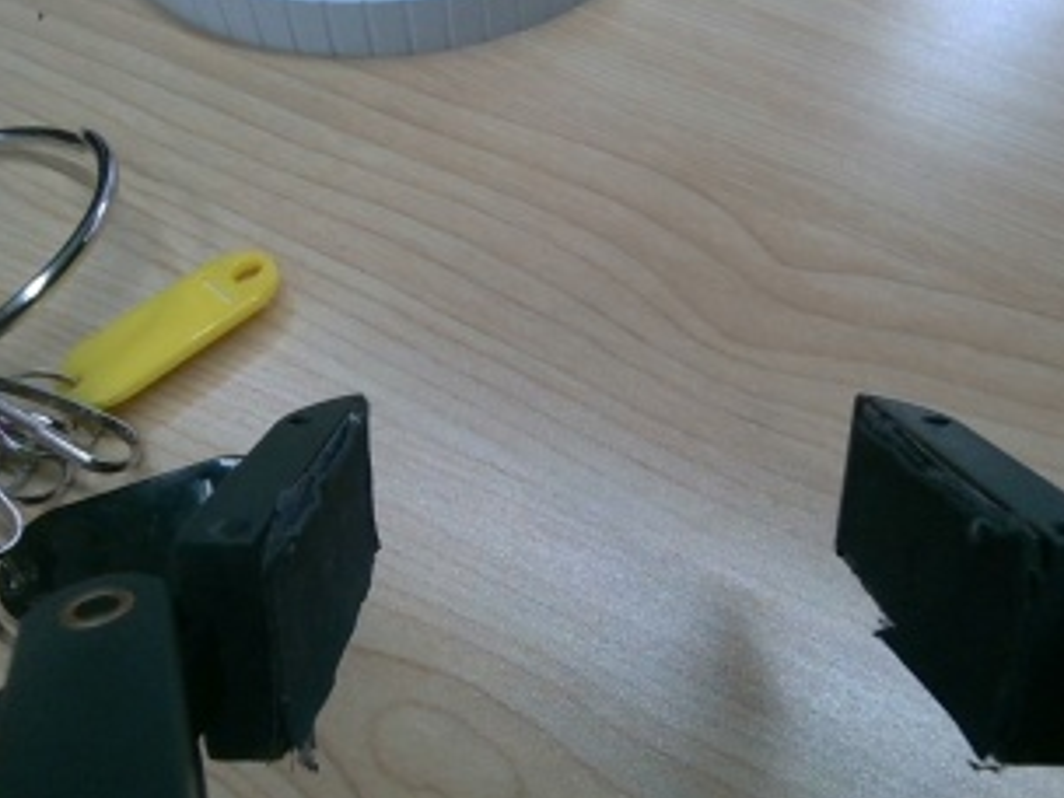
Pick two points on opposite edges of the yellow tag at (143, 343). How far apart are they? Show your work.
Real span ≈ 4.5 cm
Endpoints: (72, 390), (272, 261)
Span in the image = √((272 - 72)² + (390 - 261)²) = 238 px
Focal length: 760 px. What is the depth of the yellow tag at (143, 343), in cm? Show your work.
Depth = focal length × real span / span in the image = 760 × 4.5 / 238 = 14.4 cm
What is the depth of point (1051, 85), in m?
0.199
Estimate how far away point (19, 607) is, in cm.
12.3
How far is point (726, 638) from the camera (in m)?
0.127
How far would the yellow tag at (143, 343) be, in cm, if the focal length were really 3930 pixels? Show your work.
Depth = focal length × real span / span in the image = 3930 × 4.5 / 238 = 74.3 cm
